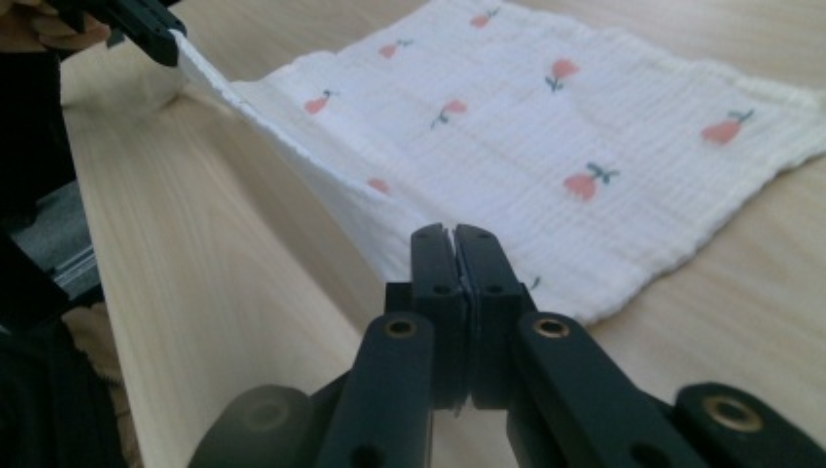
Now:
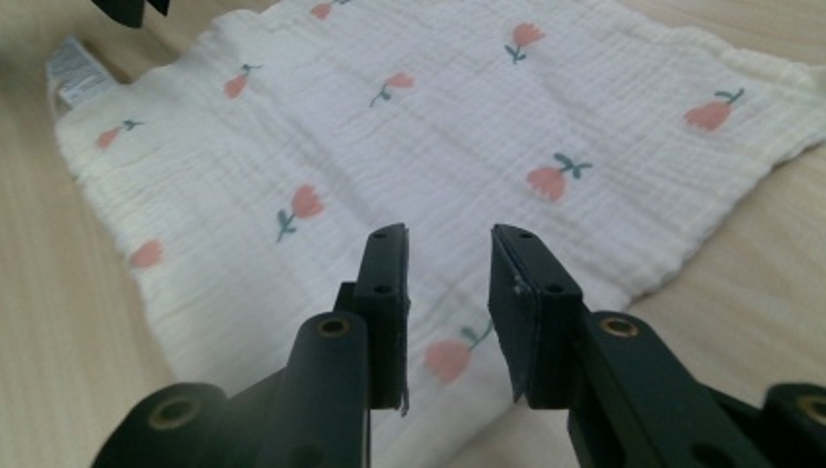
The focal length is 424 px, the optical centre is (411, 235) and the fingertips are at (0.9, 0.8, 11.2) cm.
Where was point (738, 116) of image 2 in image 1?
[748, 132]
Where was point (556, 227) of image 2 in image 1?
[587, 221]
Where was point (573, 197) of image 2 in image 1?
[602, 198]
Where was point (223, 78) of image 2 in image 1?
[303, 98]
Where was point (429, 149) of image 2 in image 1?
[481, 160]
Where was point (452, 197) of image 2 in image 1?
[501, 198]
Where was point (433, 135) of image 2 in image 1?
[484, 150]
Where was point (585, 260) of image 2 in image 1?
[611, 246]
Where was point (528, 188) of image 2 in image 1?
[565, 191]
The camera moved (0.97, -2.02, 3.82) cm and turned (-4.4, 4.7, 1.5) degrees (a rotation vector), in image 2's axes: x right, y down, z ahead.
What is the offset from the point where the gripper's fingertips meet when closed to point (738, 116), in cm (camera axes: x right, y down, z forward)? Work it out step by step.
Match in image 1: (748, 132)
Lens distortion: small
With the camera's turn undone = (748, 132) rotated by (4.4, -4.7, -1.5) degrees = (698, 96)
Parallax in x = 698 - 738 = -40 px
Pixels from centre = 698 - 411 = 287 px
Depth = (focal length * move right - pixels from centre * move ahead) / parallax = (424 * 0.97 - 287 * 3.82) / (-40) = (411.28 - 1096.34) / (-40) = -685.06 / (-40) = 17.1 cm
Right of the camera: about 13.3 cm
Down from the camera: about -4.9 cm
From the fingertips = (right, down, depth) - fingertips = (13.3, -4.9, 17.1) - (0.9, 0.8, 11.2) = (12.4, -5.7, 5.9) cm
Is that point where the fingertips would close? no
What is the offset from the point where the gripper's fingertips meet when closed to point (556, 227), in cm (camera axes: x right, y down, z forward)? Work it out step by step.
Match in image 1: (587, 221)
Lens distortion: small
With the camera's turn undone = (587, 221) rotated by (4.4, -4.7, -1.5) degrees = (548, 185)
Parallax in y = 185 - 227 = -42 px
Pixels from centre = 185 - 235 = -50 px
Depth = (focal length * move down - pixels from centre * move ahead) / parallax = (424 * (-2.02) - (-50) * 3.82) / (-42) = (-856.48 - (-191)) / (-42) = -665.48 / (-42) = 15.8 cm
Right of the camera = (x - centre x) * depth / focal length = (556 - 411) * 15.8 / 424 = 5.4 cm
Down from the camera = (y - centre y) * depth / focal length = (227 - 235) * 15.8 / 424 = -0.3 cm
From the fingertips = (right, down, depth) - fingertips = (5.4, -0.3, 15.8) - (0.9, 0.8, 11.2) = (4.5, -1.1, 4.6) cm
Is that point where the fingertips would close? no
